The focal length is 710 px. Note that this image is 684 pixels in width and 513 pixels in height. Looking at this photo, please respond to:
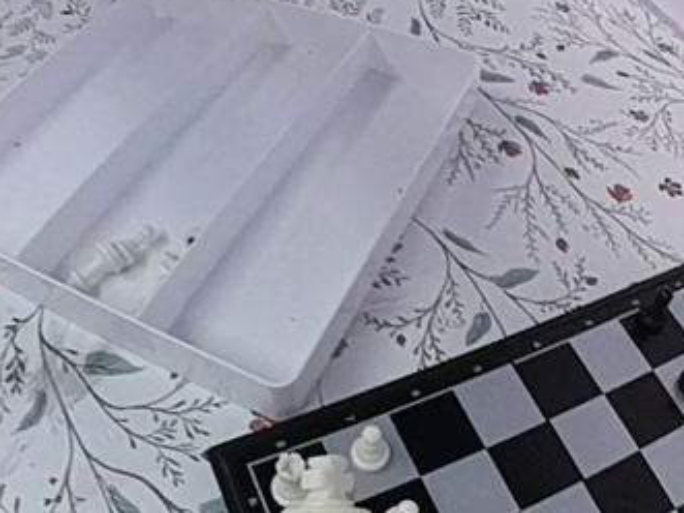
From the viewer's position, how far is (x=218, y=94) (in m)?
0.46

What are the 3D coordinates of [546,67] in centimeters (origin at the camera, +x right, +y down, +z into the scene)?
(15.0, -14.0, 49.3)

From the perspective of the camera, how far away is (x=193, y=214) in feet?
1.27

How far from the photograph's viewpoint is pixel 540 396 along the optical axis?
0.30 meters

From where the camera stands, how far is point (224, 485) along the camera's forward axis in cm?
27.5

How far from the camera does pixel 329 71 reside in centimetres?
47.5

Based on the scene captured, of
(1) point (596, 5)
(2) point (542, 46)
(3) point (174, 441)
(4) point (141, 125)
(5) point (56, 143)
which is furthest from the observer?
(1) point (596, 5)

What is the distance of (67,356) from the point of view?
1.083ft

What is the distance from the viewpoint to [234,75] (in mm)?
469

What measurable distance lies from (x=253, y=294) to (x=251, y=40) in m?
0.21

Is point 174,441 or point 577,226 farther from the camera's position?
point 577,226

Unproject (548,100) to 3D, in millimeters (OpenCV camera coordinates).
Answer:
(142, -109, 466)

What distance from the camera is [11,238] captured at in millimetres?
376

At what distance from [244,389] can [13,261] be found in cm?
13.4

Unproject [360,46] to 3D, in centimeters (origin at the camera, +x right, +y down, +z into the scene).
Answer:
(1.3, -13.7, 44.7)

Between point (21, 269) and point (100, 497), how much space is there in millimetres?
119

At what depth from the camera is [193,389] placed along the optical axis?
321 millimetres

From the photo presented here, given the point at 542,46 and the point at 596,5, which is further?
the point at 596,5

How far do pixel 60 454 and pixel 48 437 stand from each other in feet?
0.04

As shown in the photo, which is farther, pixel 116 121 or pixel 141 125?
pixel 116 121

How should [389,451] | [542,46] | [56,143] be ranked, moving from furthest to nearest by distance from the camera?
[542,46] → [56,143] → [389,451]

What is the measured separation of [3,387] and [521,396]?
248 millimetres

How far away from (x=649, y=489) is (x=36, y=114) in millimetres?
424
